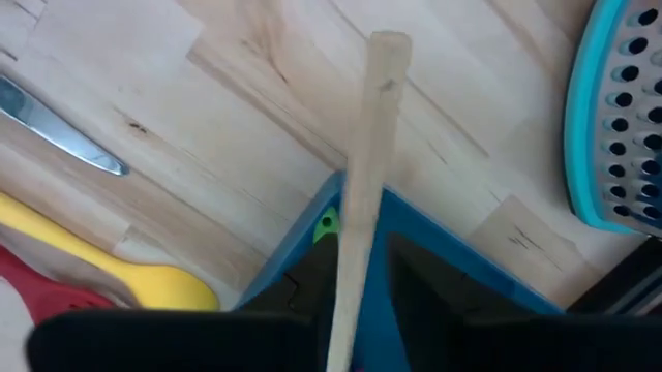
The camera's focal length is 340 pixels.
> If I nudge the red turner horizontally to decrease its separation from the gripper, does it move left or right?
Right
> If I exchange the positions of the red turner and the wooden handle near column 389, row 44, which way does the red turner travel in this photo, left or right?
Right
> If a gradient fades the image to black at its top edge, which of the red turner or the wooden handle would be dimmed more?
The wooden handle
